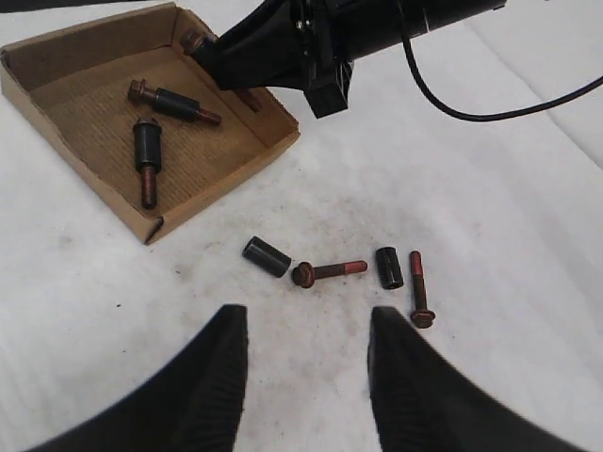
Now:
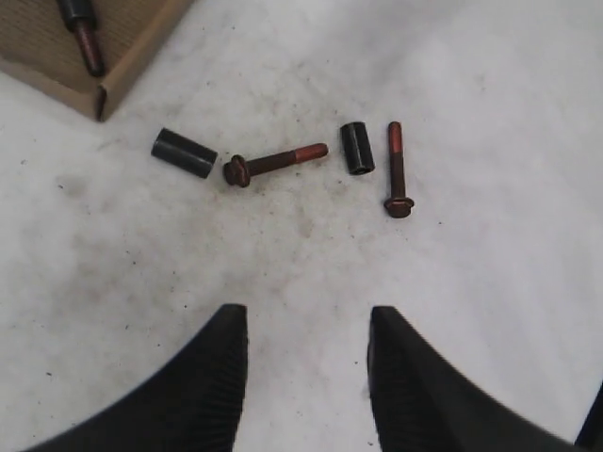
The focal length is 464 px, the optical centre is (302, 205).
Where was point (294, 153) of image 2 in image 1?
[344, 266]
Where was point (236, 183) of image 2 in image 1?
[300, 284]
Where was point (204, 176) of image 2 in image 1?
[279, 276]
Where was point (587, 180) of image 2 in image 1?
[564, 316]
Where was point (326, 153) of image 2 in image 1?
[366, 269]
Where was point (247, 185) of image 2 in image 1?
[310, 286]
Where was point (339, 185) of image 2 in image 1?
[375, 296]
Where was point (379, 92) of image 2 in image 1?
[402, 228]
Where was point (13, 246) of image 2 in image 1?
[139, 315]
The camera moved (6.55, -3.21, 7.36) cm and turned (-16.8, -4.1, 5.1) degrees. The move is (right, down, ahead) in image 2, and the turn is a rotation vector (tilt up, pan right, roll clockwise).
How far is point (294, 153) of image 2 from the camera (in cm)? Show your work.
Same point in image 1: (344, 266)
Lens distortion: small
With the camera's turn undone = (344, 266) rotated by (16.8, 4.1, -5.1) degrees = (378, 123)
Shift in x = 378 - 294 = 84 px
Pixels from centre = 378 - 302 = 76 px
Depth = (focal length * move right - pixels from centre * move ahead) / shift = (464 * 6.55 - 76 * 7.36) / 84 = (3039.2 - 559.36) / 84 = 2479.84 / 84 = 29.5 cm
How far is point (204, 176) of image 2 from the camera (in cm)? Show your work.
Same point in image 1: (279, 276)
Lens distortion: small
With the camera's turn undone = (279, 276) rotated by (16.8, 4.1, -5.1) degrees = (313, 139)
Shift in x = 313 - 204 = 109 px
Pixels from centre = 313 - 302 = 11 px
Depth = (focal length * move right - pixels from centre * move ahead) / shift = (464 * 6.55 - 11 * 7.36) / 109 = (3039.2 - 80.96) / 109 = 2958.24 / 109 = 27.1 cm
